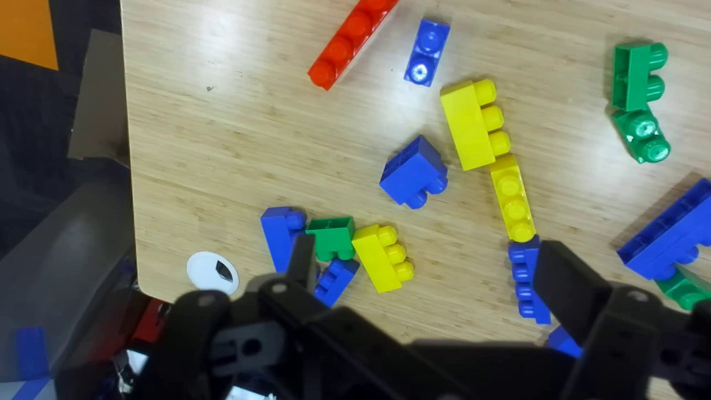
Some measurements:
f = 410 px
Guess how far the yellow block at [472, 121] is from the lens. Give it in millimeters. 460 mm
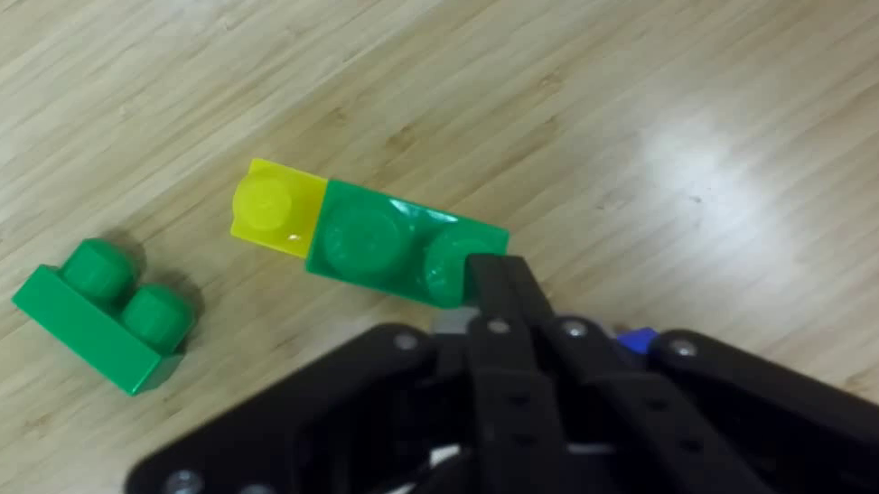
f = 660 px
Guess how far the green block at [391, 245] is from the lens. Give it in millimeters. 208 mm
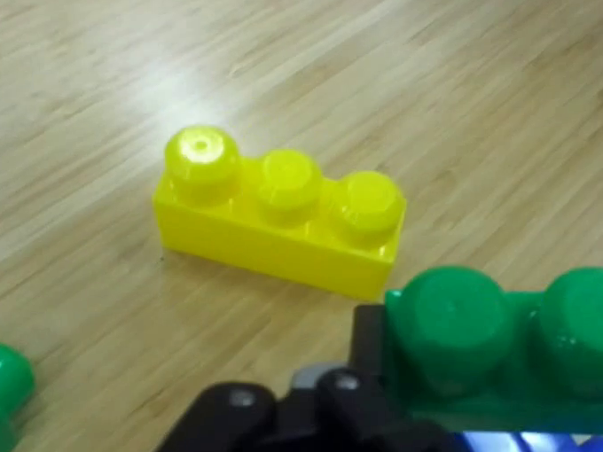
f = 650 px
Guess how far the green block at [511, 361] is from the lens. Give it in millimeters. 145 mm
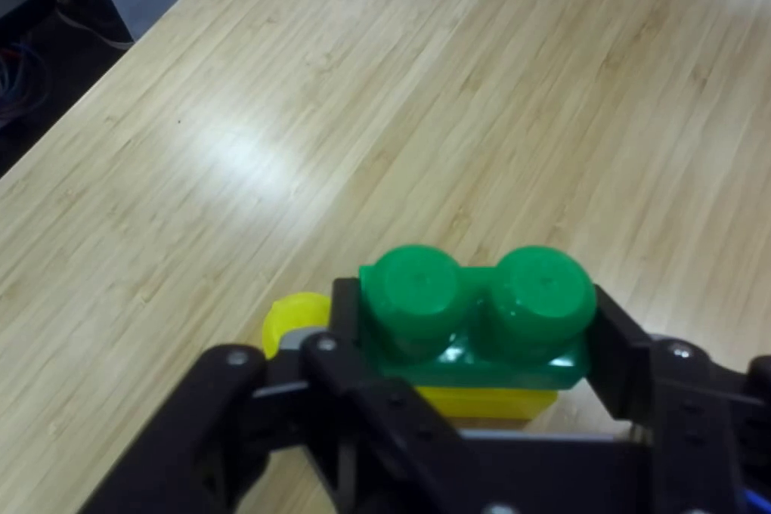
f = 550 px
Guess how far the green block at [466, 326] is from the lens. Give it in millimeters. 147 mm
